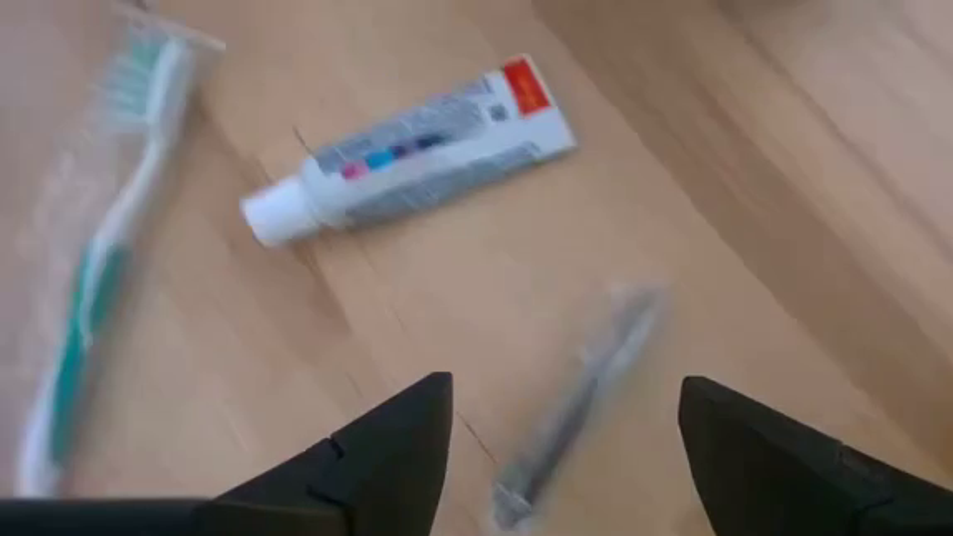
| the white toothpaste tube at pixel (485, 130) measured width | 0.028 m |
